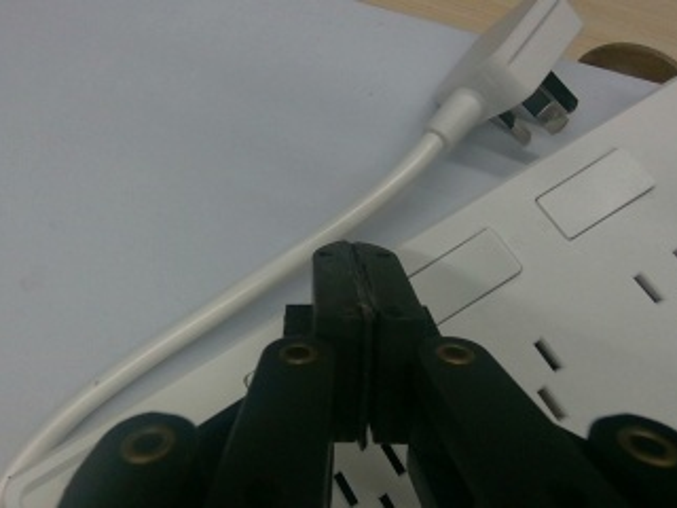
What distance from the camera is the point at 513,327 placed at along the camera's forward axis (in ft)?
0.371

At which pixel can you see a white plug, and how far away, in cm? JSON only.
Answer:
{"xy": [525, 64], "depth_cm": 12.6}

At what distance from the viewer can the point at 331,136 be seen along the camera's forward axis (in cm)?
15.9

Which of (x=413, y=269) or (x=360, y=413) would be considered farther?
(x=413, y=269)

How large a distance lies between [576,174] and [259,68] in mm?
112

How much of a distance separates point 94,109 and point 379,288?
0.140 m

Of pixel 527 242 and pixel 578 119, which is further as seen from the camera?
pixel 578 119

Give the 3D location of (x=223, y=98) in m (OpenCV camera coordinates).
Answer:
(-0.042, -0.056, 0.164)

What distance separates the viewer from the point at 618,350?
11.2cm

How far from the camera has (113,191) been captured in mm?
153

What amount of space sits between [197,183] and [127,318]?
0.050m

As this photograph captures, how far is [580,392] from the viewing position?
0.356 feet

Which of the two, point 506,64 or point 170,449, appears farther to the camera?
point 506,64

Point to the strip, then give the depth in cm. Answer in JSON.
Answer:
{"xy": [625, 307], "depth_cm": 11.5}

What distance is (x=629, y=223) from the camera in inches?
4.78

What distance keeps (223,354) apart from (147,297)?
0.148 ft

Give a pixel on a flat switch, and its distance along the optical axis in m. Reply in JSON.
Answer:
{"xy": [466, 271], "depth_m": 0.117}

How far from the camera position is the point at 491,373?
0.066m

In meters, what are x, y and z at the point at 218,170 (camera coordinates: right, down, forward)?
(-0.041, -0.029, 0.155)

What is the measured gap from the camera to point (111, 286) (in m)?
0.142
